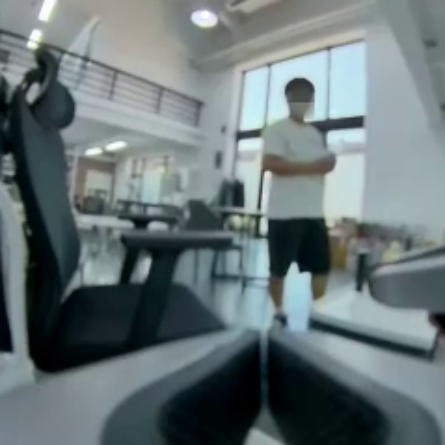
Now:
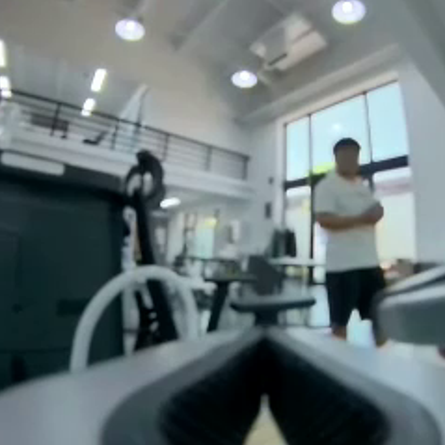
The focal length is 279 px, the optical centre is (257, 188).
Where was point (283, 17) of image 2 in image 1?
out of view
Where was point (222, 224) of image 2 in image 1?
[170, 171]
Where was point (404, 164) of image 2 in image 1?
[360, 125]
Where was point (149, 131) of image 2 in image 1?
[97, 66]
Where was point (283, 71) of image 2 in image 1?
[247, 15]
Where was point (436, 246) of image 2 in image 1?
[382, 209]
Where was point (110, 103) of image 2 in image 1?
[59, 35]
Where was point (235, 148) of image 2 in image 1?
[189, 92]
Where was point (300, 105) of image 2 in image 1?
[261, 53]
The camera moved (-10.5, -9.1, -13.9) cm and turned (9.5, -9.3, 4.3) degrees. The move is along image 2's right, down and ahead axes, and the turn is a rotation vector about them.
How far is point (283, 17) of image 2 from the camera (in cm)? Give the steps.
Same point in image 1: out of view, so can't triangulate
Depth ≈ 475.6 cm
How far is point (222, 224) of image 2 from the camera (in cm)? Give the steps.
Same point in image 1: (170, 171)
Lens distortion: small
Corrected for the turn = (170, 171) rotated by (-9.5, 9.3, -4.3) degrees = (218, 222)
Shift in x = 218 - 222 = -4 px, too small to triangulate
Depth ≈ 664.3 cm
